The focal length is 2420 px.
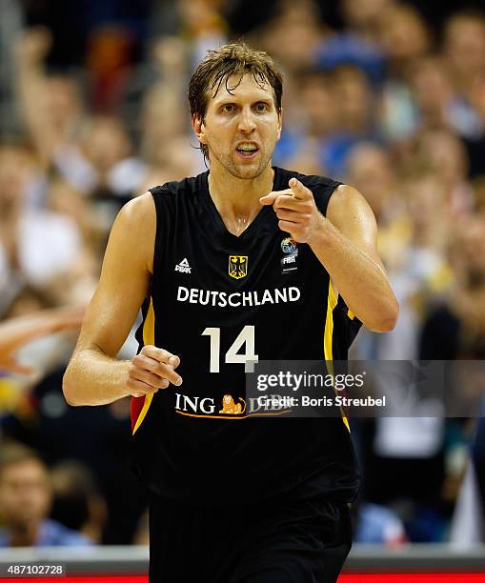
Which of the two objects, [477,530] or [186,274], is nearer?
[186,274]

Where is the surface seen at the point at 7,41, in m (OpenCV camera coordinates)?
(-2.30, -2.44, 23.61)

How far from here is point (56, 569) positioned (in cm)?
984

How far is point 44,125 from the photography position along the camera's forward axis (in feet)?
70.4

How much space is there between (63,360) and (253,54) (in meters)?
6.40

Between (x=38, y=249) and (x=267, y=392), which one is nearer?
(x=267, y=392)

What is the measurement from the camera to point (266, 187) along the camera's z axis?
27.2 ft

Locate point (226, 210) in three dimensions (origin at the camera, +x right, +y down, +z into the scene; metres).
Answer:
(-0.06, -0.28, 8.29)

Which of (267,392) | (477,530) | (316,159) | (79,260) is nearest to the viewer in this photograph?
(267,392)

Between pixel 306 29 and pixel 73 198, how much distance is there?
174 inches

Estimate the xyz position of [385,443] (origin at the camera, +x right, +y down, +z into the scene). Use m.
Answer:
(0.93, 0.99, 15.69)

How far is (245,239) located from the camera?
810 cm

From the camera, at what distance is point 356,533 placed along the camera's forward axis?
13930mm

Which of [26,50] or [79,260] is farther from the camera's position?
[26,50]

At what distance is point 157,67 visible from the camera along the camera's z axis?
22.9 m

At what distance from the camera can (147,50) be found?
2480 cm

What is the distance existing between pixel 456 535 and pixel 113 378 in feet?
21.7

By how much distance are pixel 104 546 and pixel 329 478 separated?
19.4 ft

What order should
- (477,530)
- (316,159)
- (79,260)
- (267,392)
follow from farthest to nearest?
1. (316,159)
2. (79,260)
3. (477,530)
4. (267,392)

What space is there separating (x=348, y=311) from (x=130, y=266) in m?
0.75

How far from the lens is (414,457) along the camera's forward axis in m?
15.7

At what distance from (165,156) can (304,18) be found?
4.64 m

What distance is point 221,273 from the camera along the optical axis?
7988 millimetres
